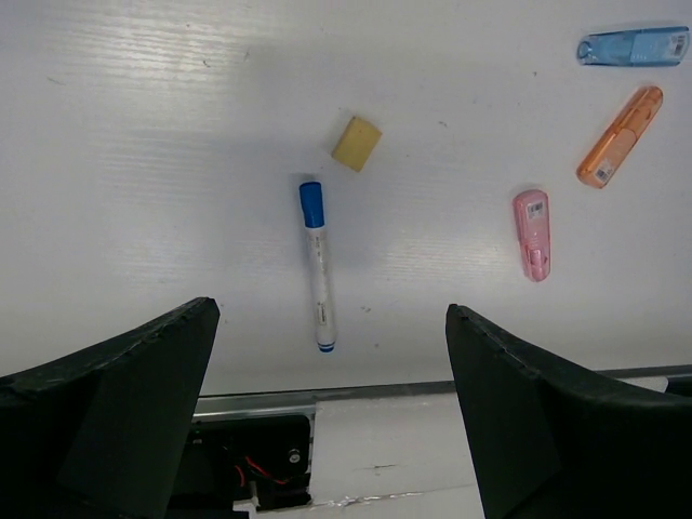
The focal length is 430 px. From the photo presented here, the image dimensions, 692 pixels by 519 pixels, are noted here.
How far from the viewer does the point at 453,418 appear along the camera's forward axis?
43.1 cm

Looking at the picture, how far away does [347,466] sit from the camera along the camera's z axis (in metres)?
0.429

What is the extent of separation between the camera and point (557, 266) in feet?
1.262

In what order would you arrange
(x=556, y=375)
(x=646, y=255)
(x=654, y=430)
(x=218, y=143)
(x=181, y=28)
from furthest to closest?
(x=646, y=255), (x=218, y=143), (x=181, y=28), (x=556, y=375), (x=654, y=430)

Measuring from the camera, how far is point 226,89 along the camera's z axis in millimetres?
272

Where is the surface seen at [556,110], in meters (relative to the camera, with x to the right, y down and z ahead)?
(0.161, -0.117, 0.323)

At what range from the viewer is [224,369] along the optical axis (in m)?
0.358

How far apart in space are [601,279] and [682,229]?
8.8 cm

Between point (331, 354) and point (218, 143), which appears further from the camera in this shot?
point (331, 354)

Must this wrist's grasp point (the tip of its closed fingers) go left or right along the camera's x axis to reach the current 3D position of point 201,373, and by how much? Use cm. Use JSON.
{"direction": "left", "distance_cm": 4.1}

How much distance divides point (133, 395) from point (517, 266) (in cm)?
34.6

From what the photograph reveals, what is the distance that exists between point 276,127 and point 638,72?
0.922 ft

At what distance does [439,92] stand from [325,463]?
13.89 inches

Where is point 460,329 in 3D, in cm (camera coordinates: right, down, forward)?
(3.5, 2.0, 13.1)

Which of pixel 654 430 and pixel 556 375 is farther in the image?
pixel 556 375

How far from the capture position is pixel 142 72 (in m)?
0.259

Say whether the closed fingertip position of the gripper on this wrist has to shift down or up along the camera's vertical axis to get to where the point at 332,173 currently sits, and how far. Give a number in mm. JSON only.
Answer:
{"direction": "up", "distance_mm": 82}

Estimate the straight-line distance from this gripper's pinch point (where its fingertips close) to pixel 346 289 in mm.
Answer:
200

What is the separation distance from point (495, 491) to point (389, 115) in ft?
0.837

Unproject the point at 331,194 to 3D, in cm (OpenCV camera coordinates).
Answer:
(-1.1, -5.1, 31.4)

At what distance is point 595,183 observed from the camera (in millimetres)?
344

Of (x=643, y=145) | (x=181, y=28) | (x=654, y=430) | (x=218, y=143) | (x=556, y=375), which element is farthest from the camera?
(x=643, y=145)

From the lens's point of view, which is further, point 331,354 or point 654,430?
point 331,354

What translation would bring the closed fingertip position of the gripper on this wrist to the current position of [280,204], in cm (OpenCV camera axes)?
(-4.2, -5.9, 16.0)

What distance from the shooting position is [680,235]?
400 mm

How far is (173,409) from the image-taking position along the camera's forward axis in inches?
4.53

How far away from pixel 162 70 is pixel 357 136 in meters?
0.129
